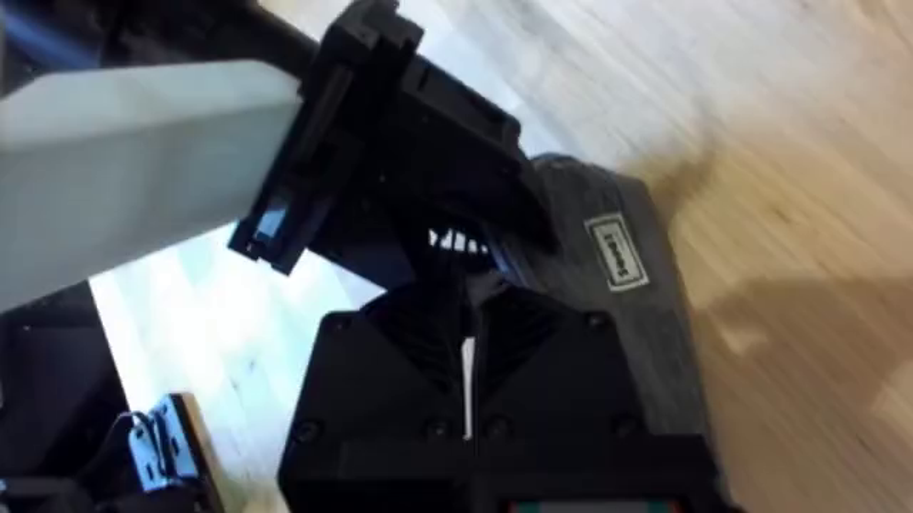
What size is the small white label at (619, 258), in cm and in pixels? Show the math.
Real size ≈ 3.5 cm
Edge pixels: (603, 216), (631, 288)
Apparent size = √((631 - 603)² + (288 - 216)²) = 77 px
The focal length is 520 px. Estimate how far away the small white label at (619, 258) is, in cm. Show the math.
Distance = focal length · real size / apparent size = 520 · 3.5 / 77 = 23.6 cm
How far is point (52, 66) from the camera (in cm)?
17.7
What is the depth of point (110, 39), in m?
0.176
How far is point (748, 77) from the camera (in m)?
0.277
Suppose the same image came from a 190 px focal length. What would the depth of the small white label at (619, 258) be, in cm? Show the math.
Distance = focal length · real size / apparent size = 190 · 3.5 / 77 = 8.6 cm
